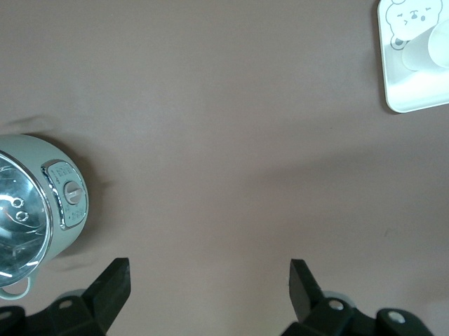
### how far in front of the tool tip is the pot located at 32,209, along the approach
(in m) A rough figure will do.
about 0.29 m

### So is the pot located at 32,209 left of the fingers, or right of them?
left

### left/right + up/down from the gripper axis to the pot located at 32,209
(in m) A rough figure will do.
0.32 m left, 0.03 m down

